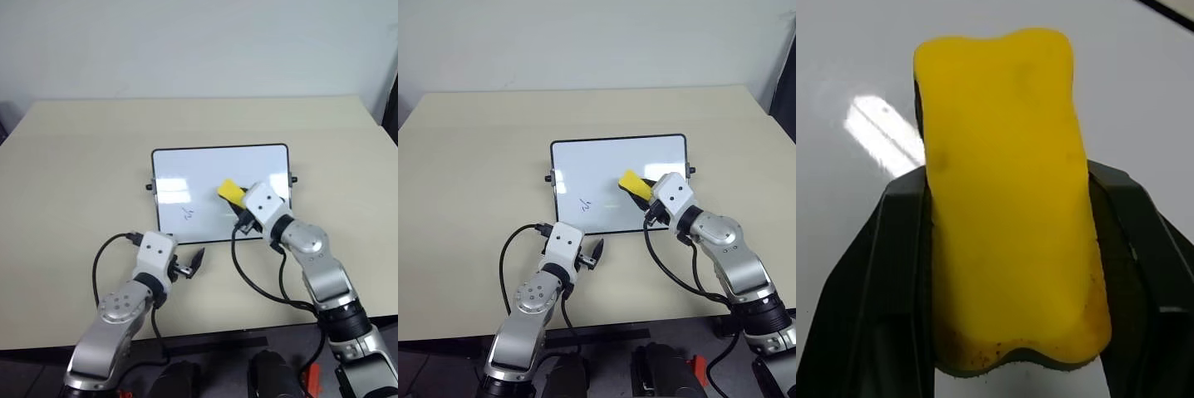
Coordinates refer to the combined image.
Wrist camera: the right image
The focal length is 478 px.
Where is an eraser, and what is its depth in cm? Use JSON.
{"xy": [1010, 211], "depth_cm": 8.1}
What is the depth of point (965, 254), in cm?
7.8
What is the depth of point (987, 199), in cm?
8.2
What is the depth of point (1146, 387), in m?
0.07
